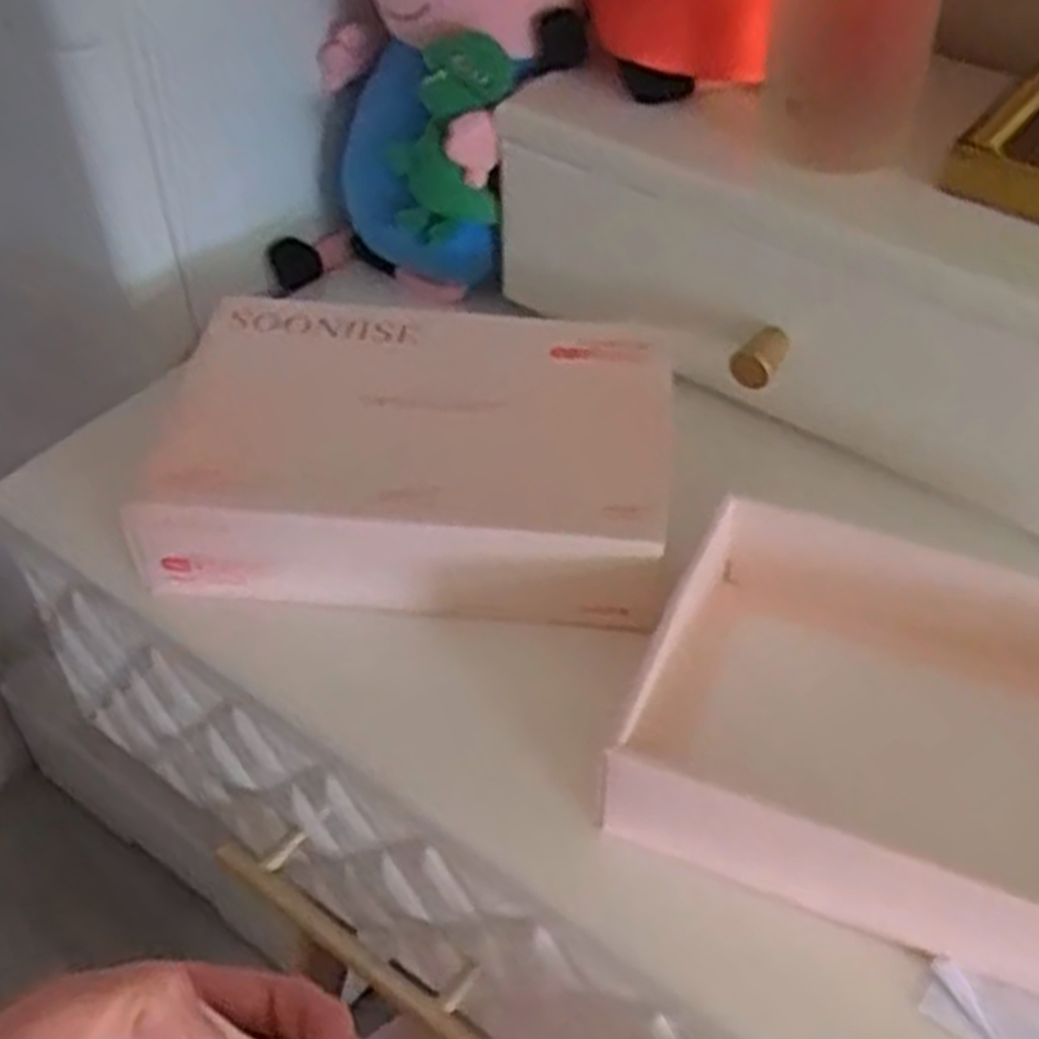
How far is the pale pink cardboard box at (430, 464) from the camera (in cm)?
50.3
